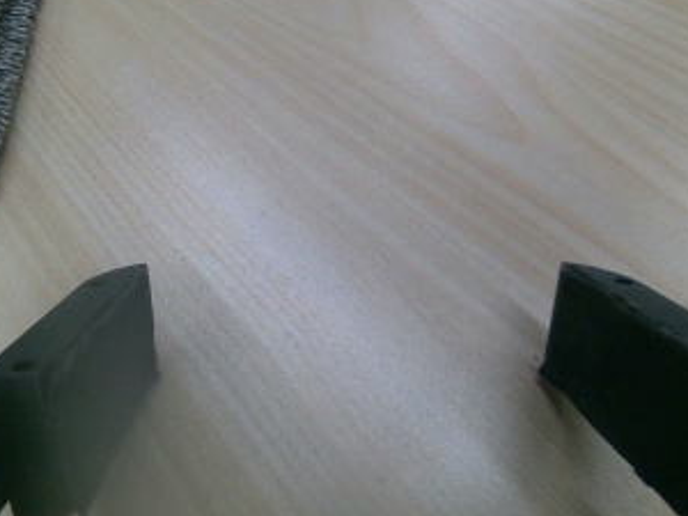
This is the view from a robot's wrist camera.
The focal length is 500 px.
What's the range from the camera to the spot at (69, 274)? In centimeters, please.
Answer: Around 11.0 centimeters.
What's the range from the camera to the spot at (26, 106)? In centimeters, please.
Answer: Around 13.3 centimeters.
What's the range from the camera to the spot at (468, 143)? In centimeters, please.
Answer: Around 13.3 centimeters.
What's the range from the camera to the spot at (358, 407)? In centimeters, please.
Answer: Around 10.0 centimeters.
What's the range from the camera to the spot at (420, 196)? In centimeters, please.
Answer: Around 12.5 centimeters.
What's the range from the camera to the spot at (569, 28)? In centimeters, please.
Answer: Around 15.7 centimeters.
